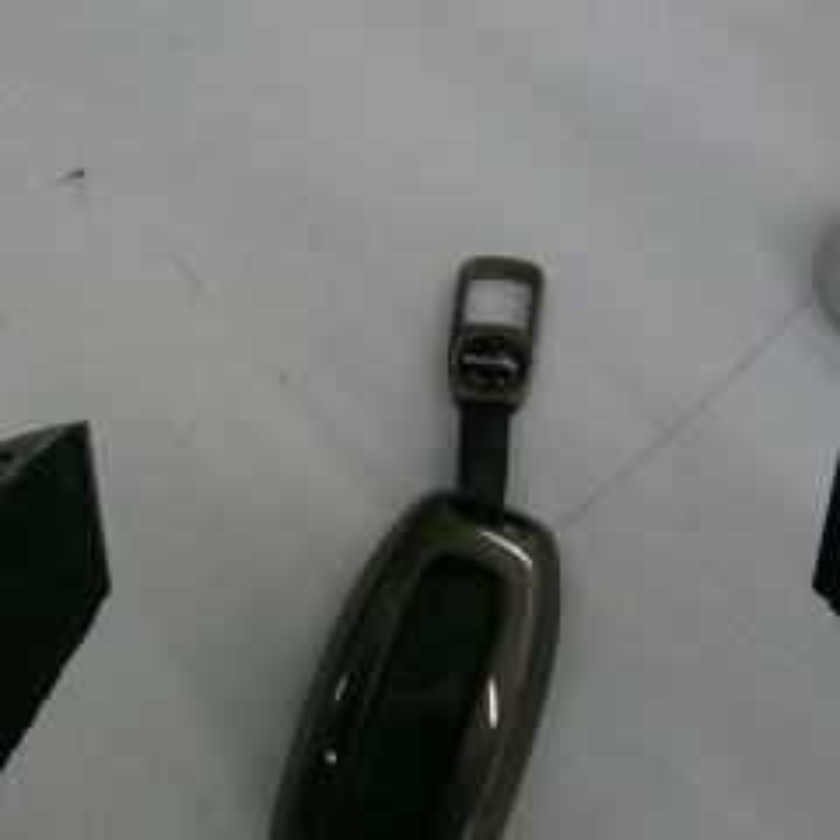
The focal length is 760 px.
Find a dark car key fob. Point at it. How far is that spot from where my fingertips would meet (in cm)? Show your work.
Where the fingertips would meet: at (437, 463), depth ≈ 11.2 cm
Dark car key fob: at (432, 684), depth ≈ 13.9 cm
Forward = object depth − fingertip depth = 13.9 − 11.2 = 2.7 cm
Right of the fingertips ≈ 0.1 cm
Down from the fingertips ≈ 4.2 cm
Distance = √(forward² + right² + down²) = √(2.7² + 0.1² + 4.2²) = 5.0 cm
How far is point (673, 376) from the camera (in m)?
0.179
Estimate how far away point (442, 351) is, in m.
0.185
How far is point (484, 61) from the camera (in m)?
0.226
